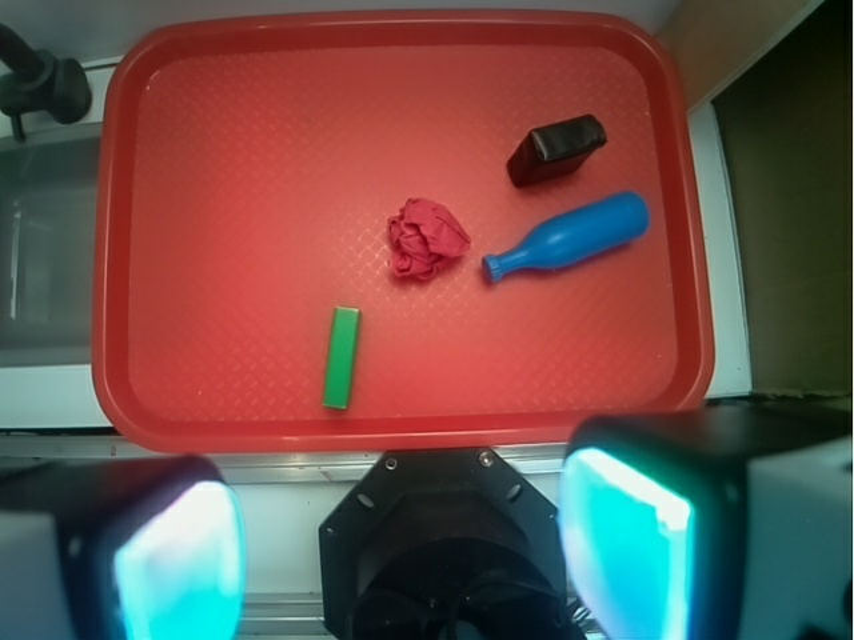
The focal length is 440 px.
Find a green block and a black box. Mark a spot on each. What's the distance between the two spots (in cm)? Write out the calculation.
Green block: at (340, 355), depth ≈ 26.7 cm
Black box: at (558, 150), depth ≈ 26.4 cm
Gap across the image ≈ 18.2 cm
Depth gap = 26.7 − 26.4 = 0.3 cm
Distance = √(gap across the image² + depth gap²) = √(18.2² + 0.3²) = 18.2 cm
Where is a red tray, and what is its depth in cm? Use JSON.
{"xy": [132, 202], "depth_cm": 29.4}
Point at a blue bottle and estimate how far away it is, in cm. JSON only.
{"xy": [573, 235], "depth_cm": 27.3}
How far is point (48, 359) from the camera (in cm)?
28.5
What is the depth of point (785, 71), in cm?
24.8
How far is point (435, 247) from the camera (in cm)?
25.8
